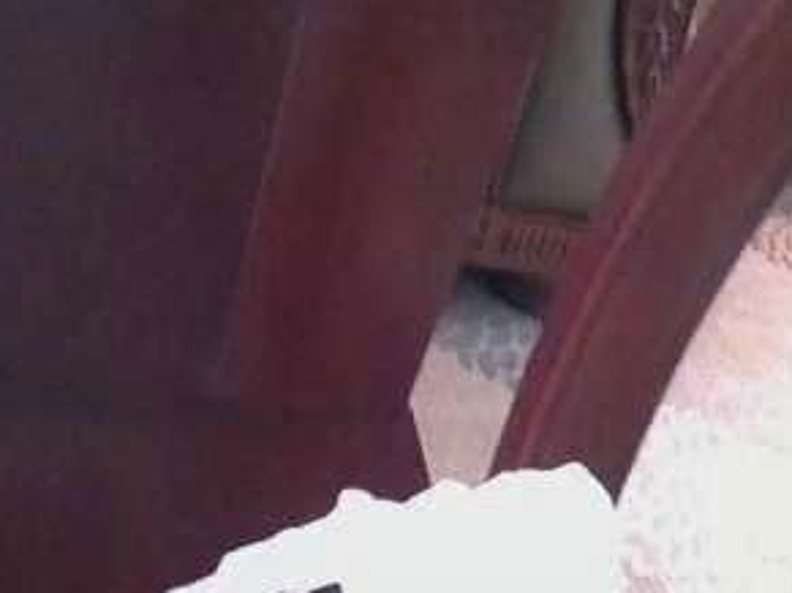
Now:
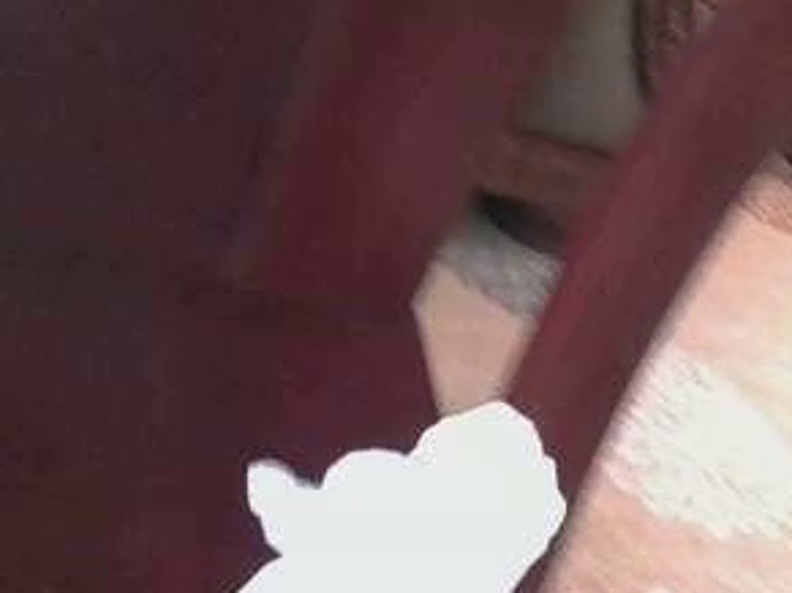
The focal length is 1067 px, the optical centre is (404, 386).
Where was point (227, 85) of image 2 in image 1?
[187, 201]
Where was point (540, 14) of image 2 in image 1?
[502, 101]
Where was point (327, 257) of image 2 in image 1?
[310, 361]
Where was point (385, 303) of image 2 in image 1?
[374, 402]
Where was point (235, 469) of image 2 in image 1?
out of view
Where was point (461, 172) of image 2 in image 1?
[438, 265]
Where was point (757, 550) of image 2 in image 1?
out of view
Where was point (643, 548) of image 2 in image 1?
out of view
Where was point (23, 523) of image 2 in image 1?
out of view
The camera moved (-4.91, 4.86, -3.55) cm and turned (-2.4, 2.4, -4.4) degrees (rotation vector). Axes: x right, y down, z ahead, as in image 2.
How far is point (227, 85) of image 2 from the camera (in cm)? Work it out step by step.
Same point in image 1: (187, 201)
Lens distortion: small
With the camera's turn undone = (187, 201) rotated by (2.4, -2.4, 4.4) degrees = (155, 135)
Shift in x = 155 − 227 = -72 px
Pixels from centre = 155 − 404 = -249 px
Depth = (focal length × move right − pixels from centre × move ahead) ÷ shift = (1067 × (-4.91) − (-249) × (-3.55)) ÷ (-72) = (-5238.97 − 883.95) ÷ (-72) = -6122.92 ÷ (-72) = 85.0 cm
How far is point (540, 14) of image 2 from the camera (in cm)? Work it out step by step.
Same point in image 1: (502, 101)
Lens distortion: small
With the camera's turn undone = (502, 101) rotated by (2.4, -2.4, 4.4) degrees = (481, 60)
Shift in x = 481 − 540 = -59 px
Pixels from centre = 481 − 404 = 77 px
Depth = (focal length × move right − pixels from centre × move ahead) ÷ shift = (1067 × (-4.91) − 77 × (-3.55)) ÷ (-59) = (-5238.97 − (-273.35)) ÷ (-59) = -4965.62 ÷ (-59) = 84.2 cm
